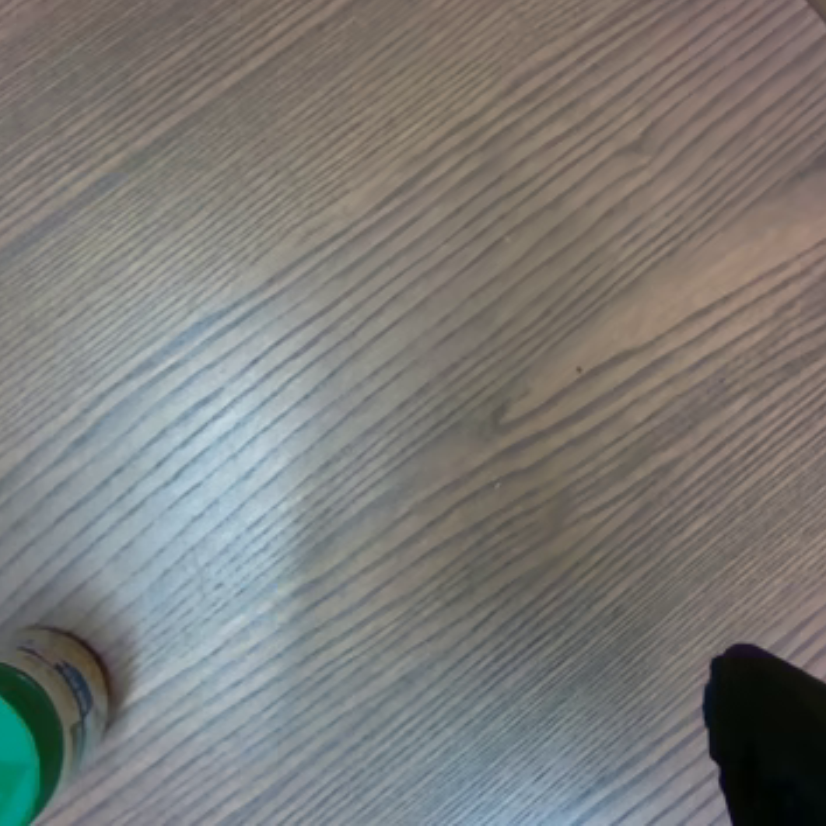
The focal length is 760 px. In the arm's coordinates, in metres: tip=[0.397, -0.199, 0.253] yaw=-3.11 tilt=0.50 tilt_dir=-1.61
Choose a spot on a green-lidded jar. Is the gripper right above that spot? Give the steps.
Green-lidded jar: pixel (29, 694)
Spot straight below the gripper: (326, 518)
Error right in the image ≈ -0.109 m
Error up in the image ≈ -0.059 m
Image right, in the arm's axes = (cos(yaw), sin(yaw)) = (cos(-3.11), sin(-3.11)) = (-1.000, -0.032)
Image up, in the arm's axes = (-sin(yaw), cos(yaw)) = (0.032, -1.000)
Move = error right × image right + error up × image up = -0.109 × (-1.000, -0.032) + (-0.059) × (0.032, -1.000) = (0.107, 0.062) m
Target = tip + move = (0.397, -0.199) + (0.107, 0.062) = (0.504, -0.137) m
Distance to move = √(0.107² + 0.062²) = 0.124 m
Lined up (within 0.02 m)? 0.124 ≥ 0.02, so no
